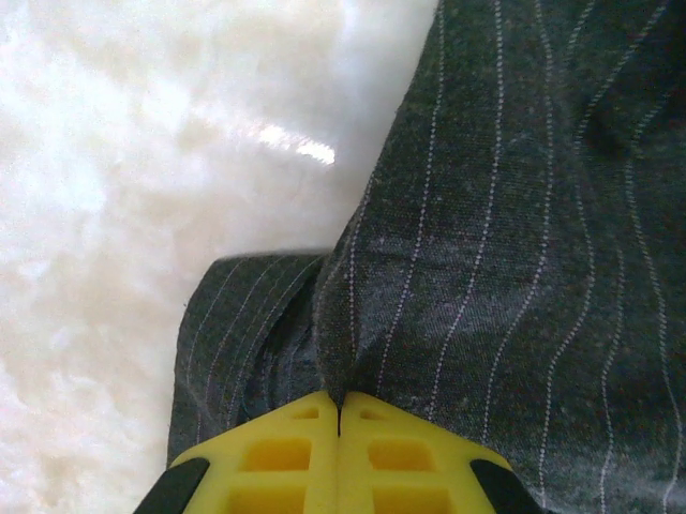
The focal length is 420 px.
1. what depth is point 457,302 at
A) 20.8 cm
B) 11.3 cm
B
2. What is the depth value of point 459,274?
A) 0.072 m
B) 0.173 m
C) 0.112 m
C
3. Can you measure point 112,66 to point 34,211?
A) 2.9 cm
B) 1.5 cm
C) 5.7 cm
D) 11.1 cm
C
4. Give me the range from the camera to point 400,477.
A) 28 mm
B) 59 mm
B
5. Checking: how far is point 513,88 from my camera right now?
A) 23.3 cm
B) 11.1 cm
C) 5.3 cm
B
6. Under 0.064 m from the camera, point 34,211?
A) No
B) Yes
A
